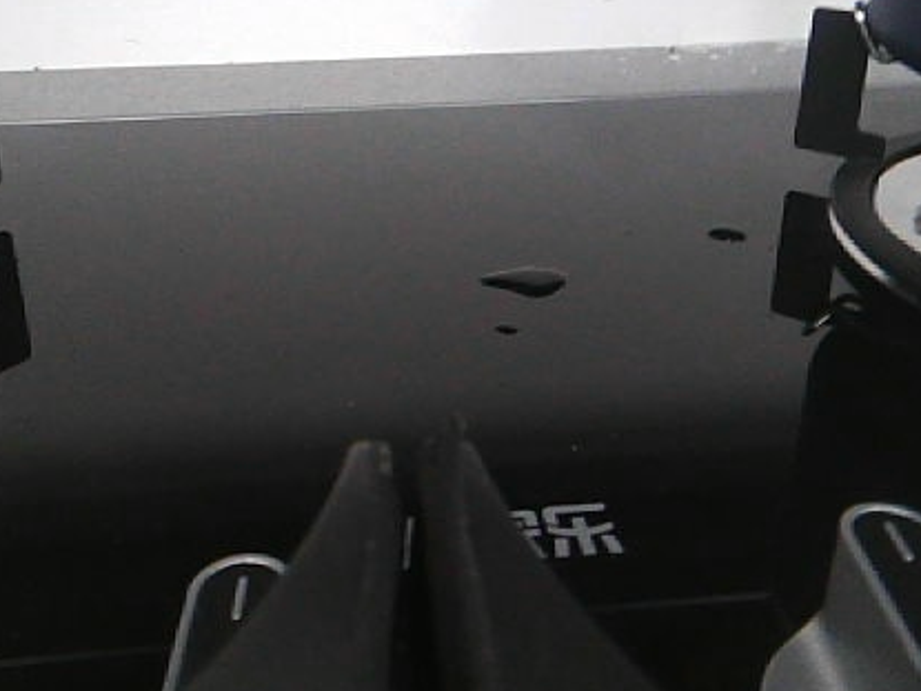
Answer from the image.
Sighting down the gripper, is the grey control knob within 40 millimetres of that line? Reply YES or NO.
NO
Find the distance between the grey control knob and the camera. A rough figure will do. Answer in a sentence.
I'd say 147 millimetres.
